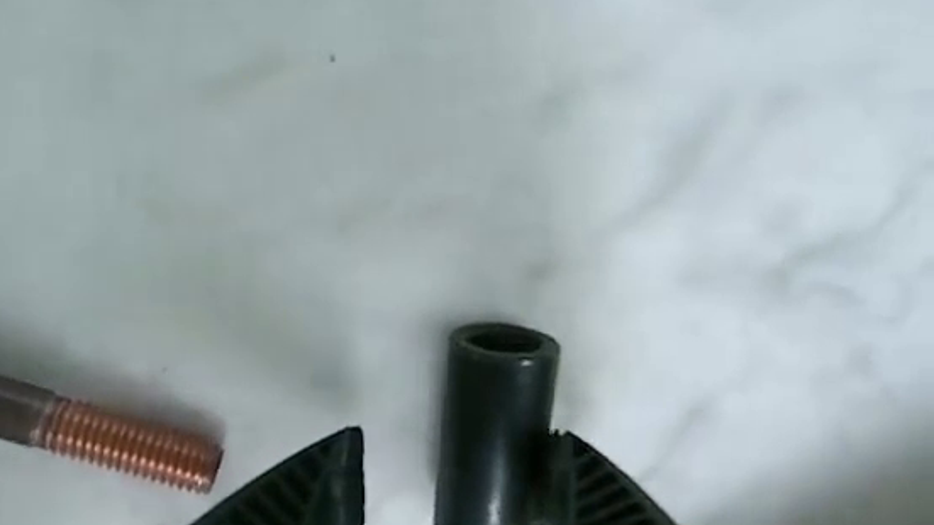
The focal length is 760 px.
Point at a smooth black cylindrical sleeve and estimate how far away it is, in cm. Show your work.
Location: (494, 434)
Edge pixels: (439, 434), (550, 443)
Span in the image = √((550 − 439)² + (443 − 434)²) = 111 px
Actual span ≈ 1.7 cm
Distance from the camera = focal length × actual span / span in the image = 760 × 1.7 / 111 = 11.6 cm
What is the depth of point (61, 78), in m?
0.113
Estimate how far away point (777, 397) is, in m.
0.131
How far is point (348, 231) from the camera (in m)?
0.121
